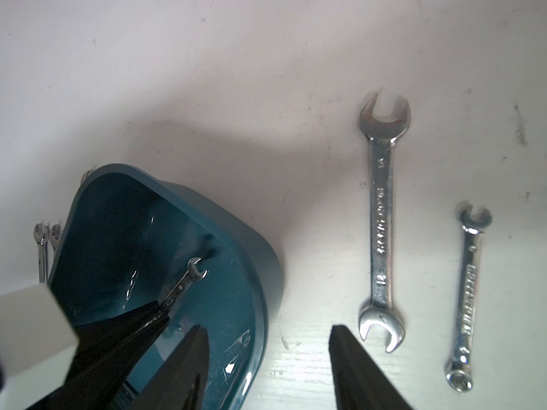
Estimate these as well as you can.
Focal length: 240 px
[request] Measure point column 17, row 88 to point column 498, row 215, straight line.
1: 20.8 inches 2: 42.5 inches
[reply] 1
[request] Are the camera and point column 446, row 288 separated by more than 3.8 inches?
1: Yes 2: No
[reply] 1
[request] Could you figure out which of point column 4, row 122 and point column 498, row 215 is farther away?
1: point column 498, row 215 2: point column 4, row 122
[reply] 2
[request] Looking at this photo, what's the depth of point column 17, row 88?
1: 5.9 inches 2: 12.3 inches
[reply] 2
[request] I'd like the distance from the camera to point column 347, row 131.
1: 6.5 inches 2: 12.3 inches 3: 23.3 inches 4: 3.4 inches
[reply] 1
